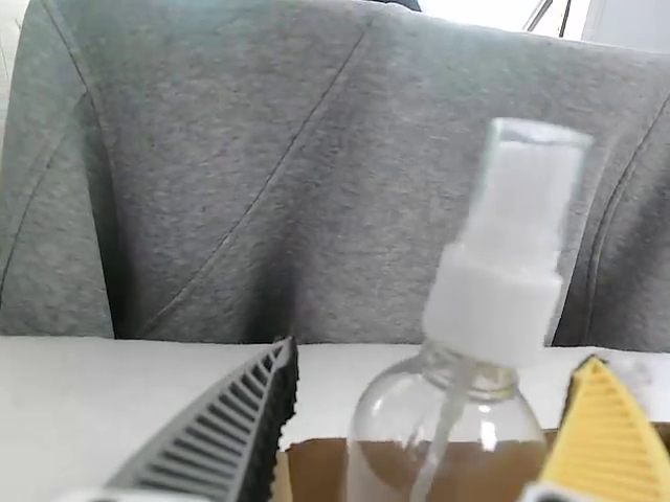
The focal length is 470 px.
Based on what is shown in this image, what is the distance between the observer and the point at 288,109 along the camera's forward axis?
0.27 meters

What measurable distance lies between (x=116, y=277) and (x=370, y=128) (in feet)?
0.66

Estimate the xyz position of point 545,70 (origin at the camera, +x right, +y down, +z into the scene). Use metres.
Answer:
(0.121, -0.105, 0.273)

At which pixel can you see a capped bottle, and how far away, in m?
[460, 445], 0.104 m

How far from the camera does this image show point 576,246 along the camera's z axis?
0.33m

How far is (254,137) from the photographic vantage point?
28.1 centimetres

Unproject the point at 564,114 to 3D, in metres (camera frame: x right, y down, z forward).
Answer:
(0.137, -0.083, 0.286)

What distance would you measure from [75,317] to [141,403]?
9.6 centimetres

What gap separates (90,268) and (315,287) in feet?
0.48

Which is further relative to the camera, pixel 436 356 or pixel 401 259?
pixel 401 259

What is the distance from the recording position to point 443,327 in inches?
4.37

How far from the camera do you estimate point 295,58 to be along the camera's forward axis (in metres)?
0.26

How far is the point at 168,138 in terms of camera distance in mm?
281

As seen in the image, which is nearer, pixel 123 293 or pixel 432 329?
pixel 432 329

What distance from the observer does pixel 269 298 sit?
0.33 metres

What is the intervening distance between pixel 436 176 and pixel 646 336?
0.724 feet

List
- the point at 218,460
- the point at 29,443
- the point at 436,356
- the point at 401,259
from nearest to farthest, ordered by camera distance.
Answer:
the point at 218,460 < the point at 436,356 < the point at 29,443 < the point at 401,259

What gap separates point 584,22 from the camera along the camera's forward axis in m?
2.56
